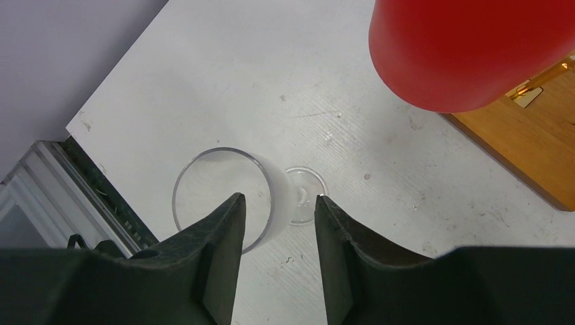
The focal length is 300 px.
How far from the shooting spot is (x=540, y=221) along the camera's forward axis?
0.288 meters

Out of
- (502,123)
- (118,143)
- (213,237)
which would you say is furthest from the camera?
(118,143)

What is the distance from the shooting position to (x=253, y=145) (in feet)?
1.191

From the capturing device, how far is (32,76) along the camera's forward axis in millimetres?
364

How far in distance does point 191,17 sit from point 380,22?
34.5 cm

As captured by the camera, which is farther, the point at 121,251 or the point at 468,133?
the point at 121,251

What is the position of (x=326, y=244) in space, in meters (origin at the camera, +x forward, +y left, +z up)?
(0.105, -0.015, -0.029)

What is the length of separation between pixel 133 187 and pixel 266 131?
7.77 inches

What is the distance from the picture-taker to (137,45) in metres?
0.415

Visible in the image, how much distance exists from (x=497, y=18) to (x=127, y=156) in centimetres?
42.3

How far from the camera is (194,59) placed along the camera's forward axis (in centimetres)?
39.3

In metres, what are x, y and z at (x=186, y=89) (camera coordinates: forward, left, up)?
(0.392, 0.131, 0.098)

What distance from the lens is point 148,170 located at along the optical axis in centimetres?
39.3

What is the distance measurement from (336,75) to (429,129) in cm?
12.1

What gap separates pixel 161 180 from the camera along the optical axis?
15.23 inches

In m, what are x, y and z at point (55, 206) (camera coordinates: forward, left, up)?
(0.420, 0.331, -0.065)

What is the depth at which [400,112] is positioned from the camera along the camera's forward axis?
32.8cm

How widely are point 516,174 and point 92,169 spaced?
53.0cm

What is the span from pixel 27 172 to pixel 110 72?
0.198 m

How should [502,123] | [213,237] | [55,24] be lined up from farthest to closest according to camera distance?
1. [55,24]
2. [502,123]
3. [213,237]

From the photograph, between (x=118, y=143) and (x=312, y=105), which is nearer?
(x=312, y=105)

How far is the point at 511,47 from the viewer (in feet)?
0.302

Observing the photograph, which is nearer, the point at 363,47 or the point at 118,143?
the point at 363,47
